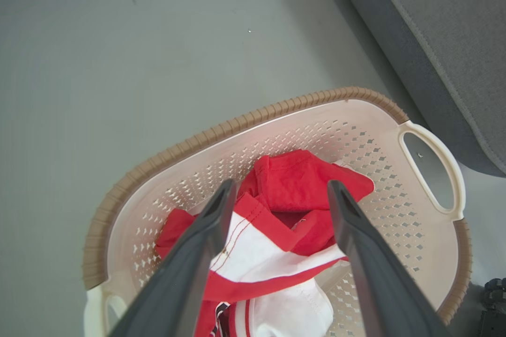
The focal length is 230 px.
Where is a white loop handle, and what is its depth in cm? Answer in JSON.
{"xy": [409, 128], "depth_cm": 23.1}
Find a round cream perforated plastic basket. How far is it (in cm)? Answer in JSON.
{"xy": [344, 123], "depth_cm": 25.9}
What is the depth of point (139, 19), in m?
0.314
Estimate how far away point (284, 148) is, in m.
0.274
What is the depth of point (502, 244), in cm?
48.0
